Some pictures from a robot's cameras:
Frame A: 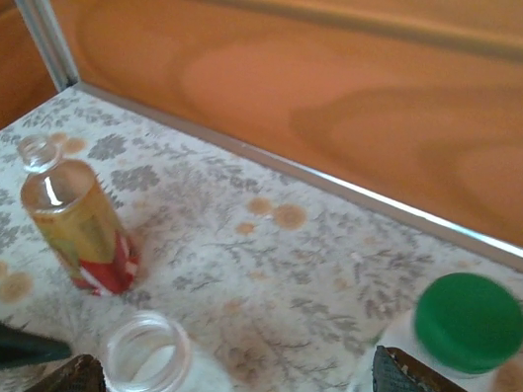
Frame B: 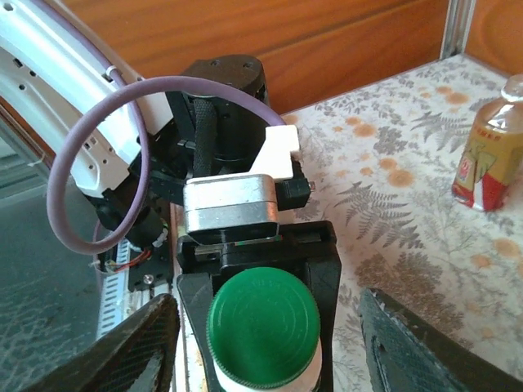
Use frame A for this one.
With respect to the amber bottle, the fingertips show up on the right side of the frame.
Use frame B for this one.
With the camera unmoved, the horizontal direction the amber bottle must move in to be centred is left.
